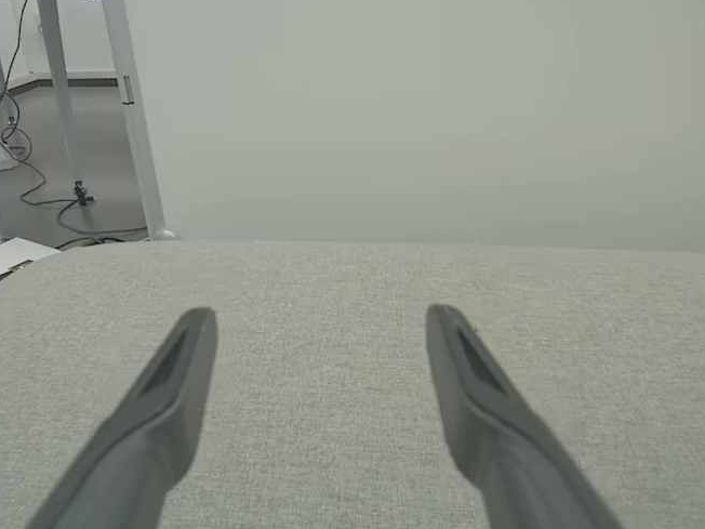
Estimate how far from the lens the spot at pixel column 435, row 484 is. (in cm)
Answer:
Approximately 22.7 cm.
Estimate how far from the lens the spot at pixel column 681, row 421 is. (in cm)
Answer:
Approximately 25.9 cm.
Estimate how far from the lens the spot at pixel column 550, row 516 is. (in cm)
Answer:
Approximately 6.8 cm.
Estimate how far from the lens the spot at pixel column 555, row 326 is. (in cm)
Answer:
Approximately 32.3 cm.
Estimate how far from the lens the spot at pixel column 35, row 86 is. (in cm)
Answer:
Approximately 267.4 cm.
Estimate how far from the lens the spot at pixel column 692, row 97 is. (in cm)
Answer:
Approximately 53.9 cm.
